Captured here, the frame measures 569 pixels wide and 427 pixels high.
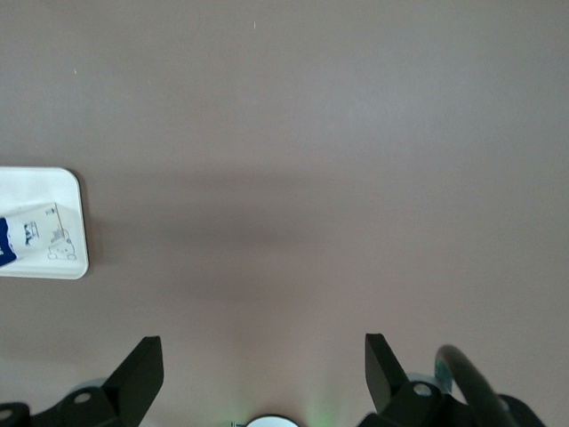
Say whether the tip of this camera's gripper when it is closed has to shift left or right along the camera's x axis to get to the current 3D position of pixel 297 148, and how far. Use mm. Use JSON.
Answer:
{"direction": "right", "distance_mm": 29}

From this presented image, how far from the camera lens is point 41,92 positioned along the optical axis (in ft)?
2.008

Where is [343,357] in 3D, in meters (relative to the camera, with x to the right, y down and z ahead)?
(0.114, 0.283, 0.683)

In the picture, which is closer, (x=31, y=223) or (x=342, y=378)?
(x=31, y=223)

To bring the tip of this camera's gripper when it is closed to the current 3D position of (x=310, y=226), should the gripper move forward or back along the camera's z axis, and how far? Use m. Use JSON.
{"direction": "forward", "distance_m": 0.463}

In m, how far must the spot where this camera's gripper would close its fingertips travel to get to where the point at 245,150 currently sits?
0.478

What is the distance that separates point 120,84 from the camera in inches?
23.52

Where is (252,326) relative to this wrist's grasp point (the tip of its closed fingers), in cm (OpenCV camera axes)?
(-5.6, 16.3, 52.1)

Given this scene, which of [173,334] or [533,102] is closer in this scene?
[533,102]

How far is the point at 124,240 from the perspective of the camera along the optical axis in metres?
0.665

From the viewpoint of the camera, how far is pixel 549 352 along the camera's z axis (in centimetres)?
64.3

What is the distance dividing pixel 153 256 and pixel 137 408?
58.1 cm

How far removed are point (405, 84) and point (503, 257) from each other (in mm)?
352

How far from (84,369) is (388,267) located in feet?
2.244

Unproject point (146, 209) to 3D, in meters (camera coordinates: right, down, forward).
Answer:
(-0.264, -0.010, 0.646)

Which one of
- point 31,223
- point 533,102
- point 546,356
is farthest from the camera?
point 546,356

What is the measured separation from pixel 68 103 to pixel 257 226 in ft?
1.331

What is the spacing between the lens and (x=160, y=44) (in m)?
0.576

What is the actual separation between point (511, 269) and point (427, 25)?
1.457 feet

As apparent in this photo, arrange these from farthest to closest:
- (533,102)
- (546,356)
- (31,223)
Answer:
(546,356) > (31,223) > (533,102)

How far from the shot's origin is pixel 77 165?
2.093 feet

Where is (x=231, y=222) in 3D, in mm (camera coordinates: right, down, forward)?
(-102, 15, 638)

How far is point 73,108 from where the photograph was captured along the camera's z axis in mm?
614

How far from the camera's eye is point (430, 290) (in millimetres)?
635

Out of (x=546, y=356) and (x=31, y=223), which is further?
(x=546, y=356)

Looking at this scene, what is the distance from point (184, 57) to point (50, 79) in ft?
0.822

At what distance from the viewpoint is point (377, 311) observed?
65.4 cm
